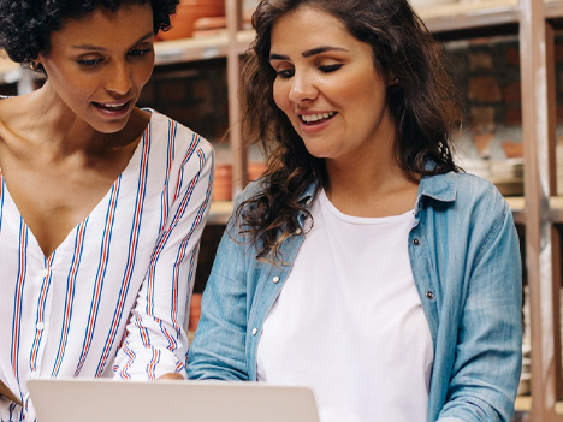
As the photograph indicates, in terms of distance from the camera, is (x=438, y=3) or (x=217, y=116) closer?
(x=438, y=3)

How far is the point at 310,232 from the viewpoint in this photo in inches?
63.1

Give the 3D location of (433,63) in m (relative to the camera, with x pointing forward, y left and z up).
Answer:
(1.67, -0.25, 0.24)

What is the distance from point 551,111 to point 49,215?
1278 millimetres

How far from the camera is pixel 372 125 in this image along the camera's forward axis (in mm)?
1594

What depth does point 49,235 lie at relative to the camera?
1.57 meters

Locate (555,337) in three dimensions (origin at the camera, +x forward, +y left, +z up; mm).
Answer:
(2375, -631, -293)

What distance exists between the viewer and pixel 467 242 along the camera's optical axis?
147 centimetres

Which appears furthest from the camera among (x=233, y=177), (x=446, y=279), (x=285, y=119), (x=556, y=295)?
(x=233, y=177)

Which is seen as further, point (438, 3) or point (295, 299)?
point (438, 3)

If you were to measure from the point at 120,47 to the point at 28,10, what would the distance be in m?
0.16

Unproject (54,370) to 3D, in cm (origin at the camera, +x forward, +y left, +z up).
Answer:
(149, 34, -24)

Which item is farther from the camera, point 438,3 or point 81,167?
point 438,3

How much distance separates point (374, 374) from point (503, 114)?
63.8 inches

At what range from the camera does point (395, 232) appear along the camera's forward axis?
1.54 meters

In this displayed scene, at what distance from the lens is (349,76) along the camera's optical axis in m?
1.54

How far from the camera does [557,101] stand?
285 cm

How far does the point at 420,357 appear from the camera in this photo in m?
1.45

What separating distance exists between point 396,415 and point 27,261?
60 cm

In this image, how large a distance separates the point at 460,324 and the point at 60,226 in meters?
0.63

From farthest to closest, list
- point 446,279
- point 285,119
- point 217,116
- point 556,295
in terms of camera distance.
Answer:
point 217,116 > point 556,295 > point 285,119 > point 446,279

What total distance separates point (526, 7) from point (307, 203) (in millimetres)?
1008

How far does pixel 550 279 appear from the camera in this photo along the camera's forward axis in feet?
7.75
